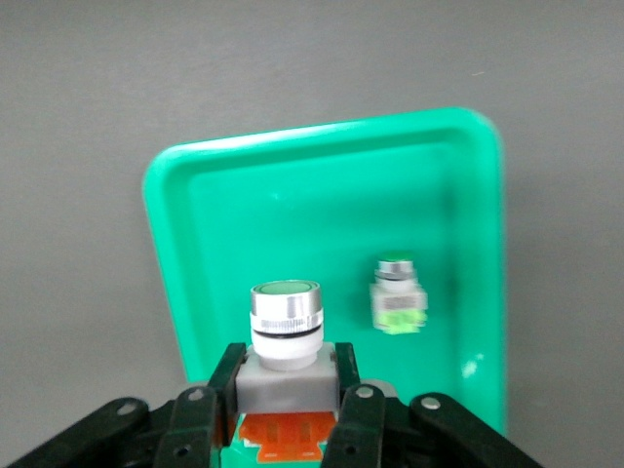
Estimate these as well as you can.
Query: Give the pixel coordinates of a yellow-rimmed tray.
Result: no yellow-rimmed tray in view
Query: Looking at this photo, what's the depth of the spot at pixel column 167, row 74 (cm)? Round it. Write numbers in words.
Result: twenty-eight centimetres
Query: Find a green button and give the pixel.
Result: column 286, row 327
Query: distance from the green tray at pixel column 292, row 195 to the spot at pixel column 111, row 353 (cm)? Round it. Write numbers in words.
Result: twenty-two centimetres
